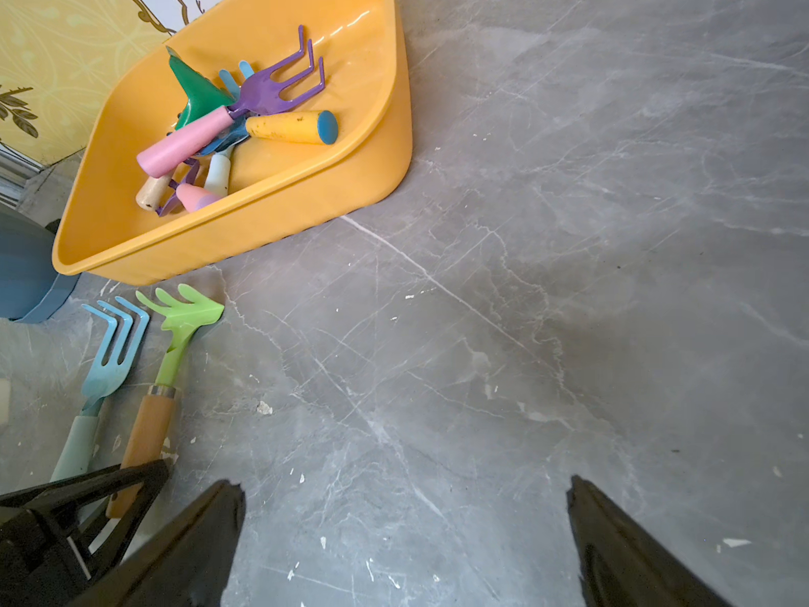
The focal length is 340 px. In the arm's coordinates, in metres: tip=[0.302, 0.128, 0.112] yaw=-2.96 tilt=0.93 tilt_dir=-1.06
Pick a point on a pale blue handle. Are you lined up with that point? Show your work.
Pale blue handle: at (75, 456)
Spot straight below the gripper: (473, 480)
Offset right in the image: about -0.342 m
Offset up in the image: about 0.009 m
Image right, in the arm's axes = (cos(yaw), sin(yaw)) = (cos(-2.96), sin(-2.96)) = (-0.984, -0.181)
Image up, in the arm's axes = (-sin(yaw), cos(yaw)) = (0.181, -0.984)
Move = offset right * image right + offset up * image up = -0.342 * (-0.984, -0.181) + 0.009 * (0.181, -0.984) = (0.338, 0.053) m
New position = tip + move = (0.302, 0.128) + (0.338, 0.053) = (0.640, 0.181) m
Distance to move = sqrt(0.338^2 + 0.053^2) = 0.342 m
Lined up (within 0.02 m)? 0.342 >= 0.02, so no
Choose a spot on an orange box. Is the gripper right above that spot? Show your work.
Orange box: at (297, 186)
Spot straight below the gripper: (473, 480)
Offset right in the image: about -0.085 m
Offset up in the image: about 0.162 m
Image right, in the arm's axes = (cos(yaw), sin(yaw)) = (cos(-2.96), sin(-2.96)) = (-0.984, -0.181)
Image up, in the arm's axes = (-sin(yaw), cos(yaw)) = (0.181, -0.984)
Move = offset right * image right + offset up * image up = -0.085 * (-0.984, -0.181) + 0.162 * (0.181, -0.984) = (0.113, -0.144) m
New position = tip + move = (0.302, 0.128) + (0.113, -0.144) = (0.415, -0.016) m
Distance to move = sqrt(0.113^2 + (-0.144)^2) = 0.183 m
Lined up (within 0.02 m)? 0.183 >= 0.02, so no
